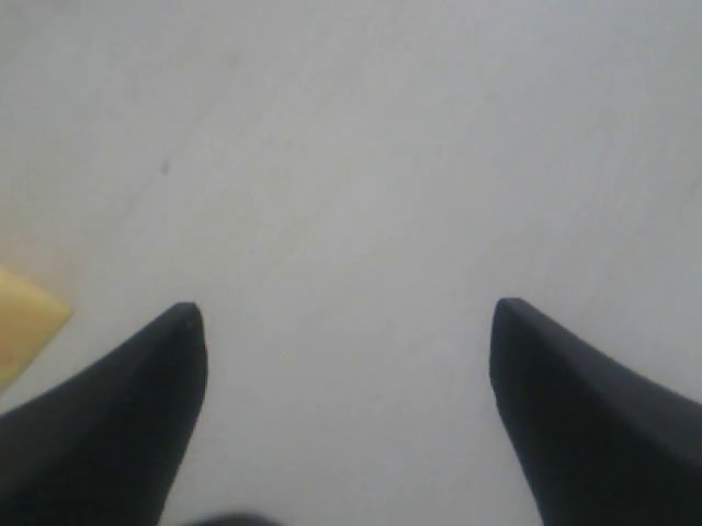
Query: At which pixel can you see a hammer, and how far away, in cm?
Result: not in frame
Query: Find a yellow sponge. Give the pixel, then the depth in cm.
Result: (23,319), 17.0 cm
